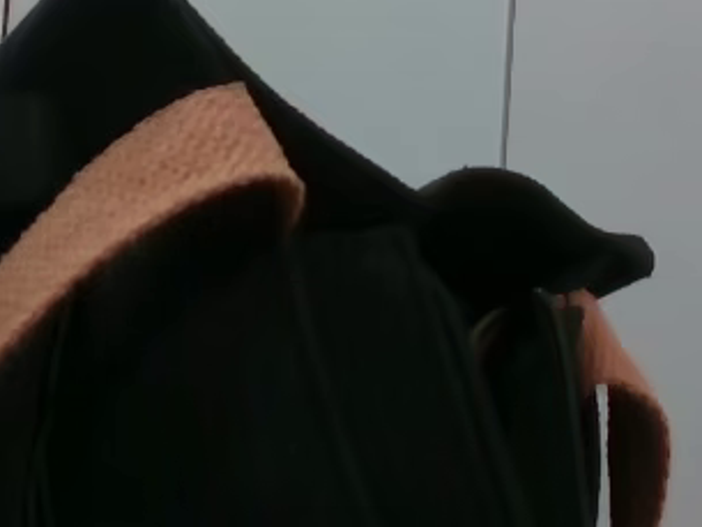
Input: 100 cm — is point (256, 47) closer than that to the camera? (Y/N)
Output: Y
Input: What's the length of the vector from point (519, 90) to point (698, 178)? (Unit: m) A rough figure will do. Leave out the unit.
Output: 0.09
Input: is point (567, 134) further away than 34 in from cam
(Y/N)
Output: N
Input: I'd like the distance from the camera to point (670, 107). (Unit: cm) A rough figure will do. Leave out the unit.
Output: 53
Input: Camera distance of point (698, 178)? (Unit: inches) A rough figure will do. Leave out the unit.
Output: 20
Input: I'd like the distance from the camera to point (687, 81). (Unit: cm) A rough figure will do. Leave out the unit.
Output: 52
